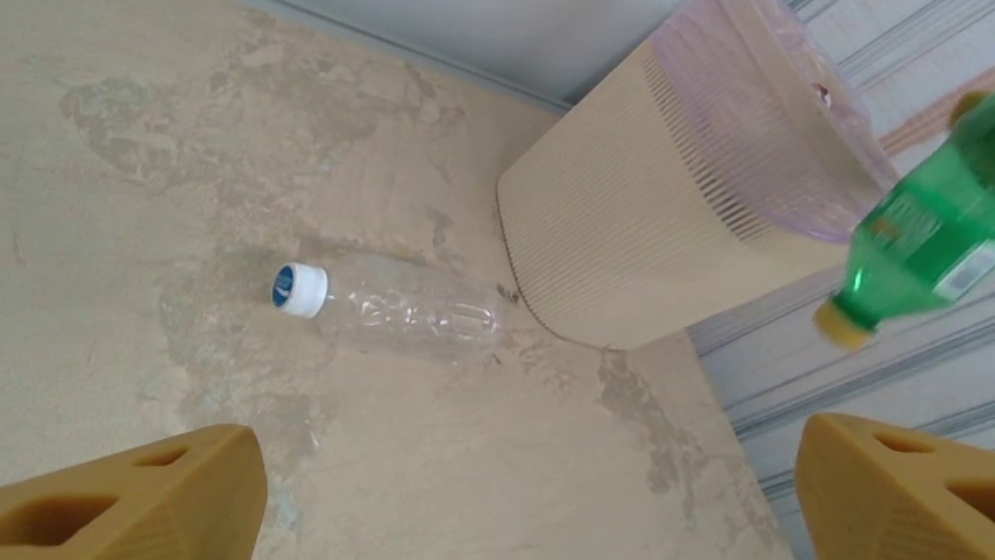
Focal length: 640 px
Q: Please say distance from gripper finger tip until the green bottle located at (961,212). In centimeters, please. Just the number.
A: 31.9
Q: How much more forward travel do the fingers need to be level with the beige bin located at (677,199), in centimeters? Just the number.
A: 36.7
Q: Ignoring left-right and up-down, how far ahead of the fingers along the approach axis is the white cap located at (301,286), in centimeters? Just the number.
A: 24.4
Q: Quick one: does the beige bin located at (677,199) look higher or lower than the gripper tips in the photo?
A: higher
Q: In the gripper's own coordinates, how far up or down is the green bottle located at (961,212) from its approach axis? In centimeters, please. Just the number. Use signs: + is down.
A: 6.8
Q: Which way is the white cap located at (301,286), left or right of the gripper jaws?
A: left
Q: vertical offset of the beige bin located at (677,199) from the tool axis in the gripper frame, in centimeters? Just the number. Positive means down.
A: 13.0
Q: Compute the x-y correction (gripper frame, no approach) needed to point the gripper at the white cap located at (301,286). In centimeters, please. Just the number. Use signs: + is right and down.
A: (-12.9, 12.9)
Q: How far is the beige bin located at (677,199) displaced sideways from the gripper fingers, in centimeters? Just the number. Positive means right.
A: 11.5
